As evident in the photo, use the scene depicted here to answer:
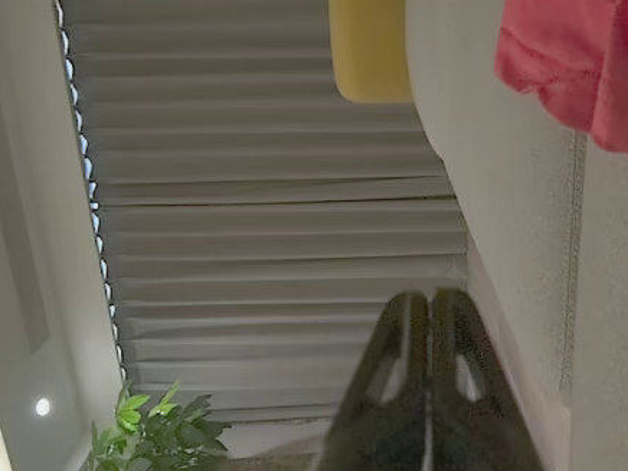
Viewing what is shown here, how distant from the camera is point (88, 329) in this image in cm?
422.8

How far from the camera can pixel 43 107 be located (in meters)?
3.851

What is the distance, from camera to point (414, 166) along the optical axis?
12.482 feet

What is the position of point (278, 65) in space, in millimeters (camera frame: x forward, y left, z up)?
(3720, 169, 868)

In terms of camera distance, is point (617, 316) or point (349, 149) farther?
point (349, 149)

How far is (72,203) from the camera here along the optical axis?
400.2 centimetres

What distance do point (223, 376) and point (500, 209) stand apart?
377.1cm

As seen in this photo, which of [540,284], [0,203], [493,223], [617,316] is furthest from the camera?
[0,203]

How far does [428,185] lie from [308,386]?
143.1 centimetres

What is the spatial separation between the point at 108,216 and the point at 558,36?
404.2cm

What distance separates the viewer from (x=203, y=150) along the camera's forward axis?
3.910 m

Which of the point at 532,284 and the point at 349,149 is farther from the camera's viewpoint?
the point at 349,149

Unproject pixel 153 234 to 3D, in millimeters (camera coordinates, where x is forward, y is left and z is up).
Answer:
(4086, 866, 6)

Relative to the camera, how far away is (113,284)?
4.206 meters

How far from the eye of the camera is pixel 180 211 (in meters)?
4.031

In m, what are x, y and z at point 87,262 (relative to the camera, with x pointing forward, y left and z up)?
(4.105, 1.220, -0.153)

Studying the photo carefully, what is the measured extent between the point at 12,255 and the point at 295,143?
4.979 ft

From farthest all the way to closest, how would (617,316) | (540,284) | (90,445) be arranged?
(90,445) > (540,284) > (617,316)

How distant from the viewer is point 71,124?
3.872m

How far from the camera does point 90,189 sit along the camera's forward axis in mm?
4023

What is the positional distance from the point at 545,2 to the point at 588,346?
21.5 cm

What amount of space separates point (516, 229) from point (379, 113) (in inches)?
123.15

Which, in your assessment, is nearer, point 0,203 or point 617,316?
point 617,316
